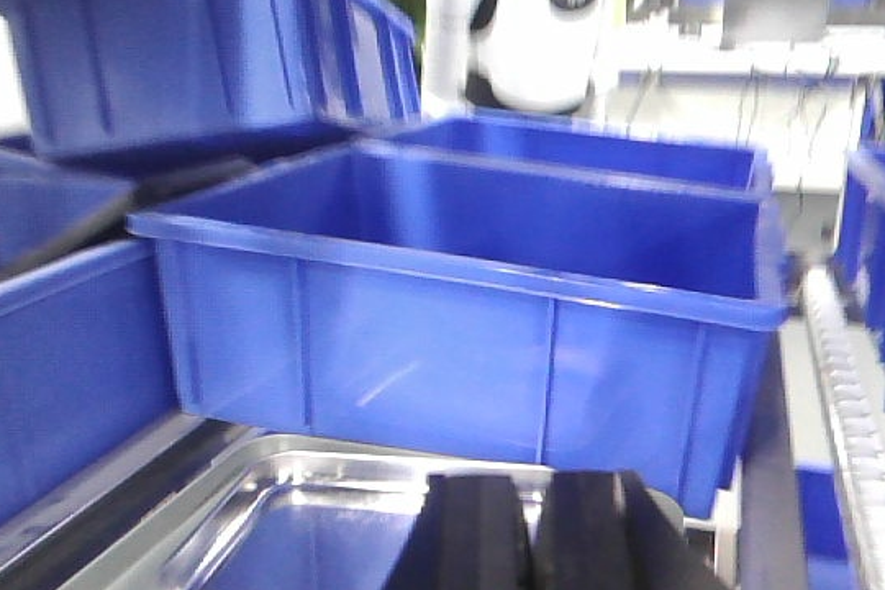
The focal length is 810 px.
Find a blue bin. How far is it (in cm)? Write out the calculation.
Position in the image: (484, 308)
Edge pixels: (154, 239), (761, 362)
Apparent size = √((761 − 154)² + (362 − 239)²) = 619 px
Physical size ≈ 45.5 cm
Distance from the camera = focal length × physical size / apparent size = 810 × 45.5 / 619 = 59.5 cm
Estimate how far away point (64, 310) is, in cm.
57.8
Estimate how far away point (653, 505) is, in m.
0.106
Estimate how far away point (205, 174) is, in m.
0.728
